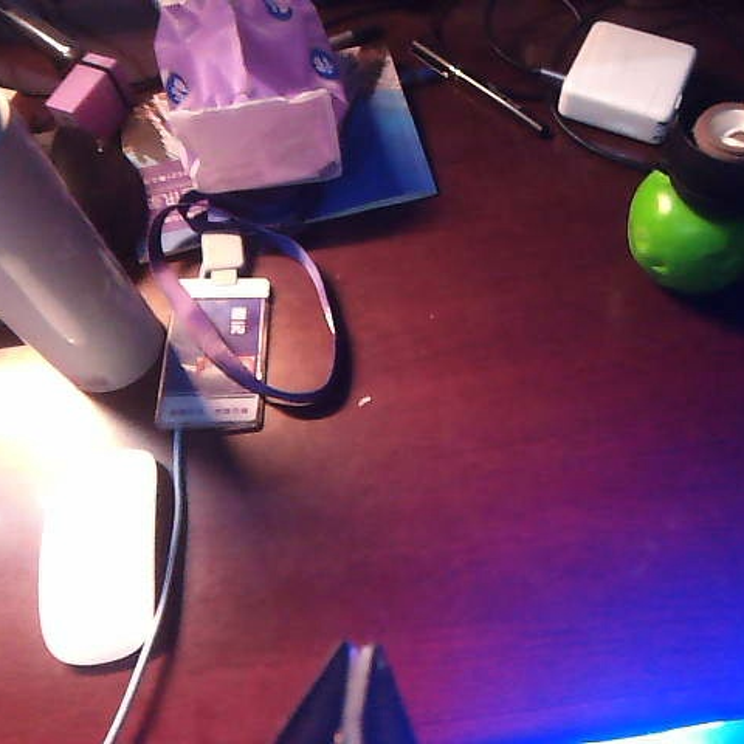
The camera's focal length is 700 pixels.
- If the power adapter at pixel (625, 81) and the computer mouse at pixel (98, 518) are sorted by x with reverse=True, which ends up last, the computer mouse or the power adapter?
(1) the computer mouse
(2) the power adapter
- (1) the computer mouse
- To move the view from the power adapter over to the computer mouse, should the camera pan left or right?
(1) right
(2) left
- (2) left
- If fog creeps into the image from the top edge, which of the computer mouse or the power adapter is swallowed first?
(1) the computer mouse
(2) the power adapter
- (2) the power adapter
